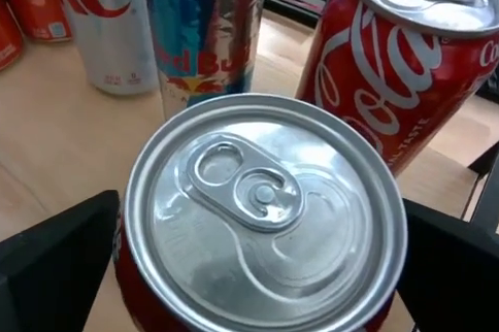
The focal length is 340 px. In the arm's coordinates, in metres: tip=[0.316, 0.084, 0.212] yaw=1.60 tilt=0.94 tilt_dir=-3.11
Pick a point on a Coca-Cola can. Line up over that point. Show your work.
Coca-Cola can: pixel (405, 55)
Spot straight below the gripper: (252, 208)
Gap right in the image ≈ 0.049 m
Gap up in the image ≈ 0.041 m
Image right, in the arm's axes = (cos(yaw), sin(yaw)) = (cos(1.60), sin(1.60)) = (-0.029, 1.000)
Image up, in the arm's axes = (-sin(yaw), cos(yaw)) = (-1.000, -0.029)
Move = gap right × image right + gap up × image up = 0.049 × (-0.029, 1.000) + 0.041 × (-1.000, -0.029) = (-0.042, 0.048) m
New position = tip + move = (0.316, 0.084) + (-0.042, 0.048) = (0.274, 0.132) m
Distance to move = √((-0.042)² + 0.048²) = 0.064 m
Lined up to begin with (within 0.02 m)? 0.064 ≥ 0.02, so no
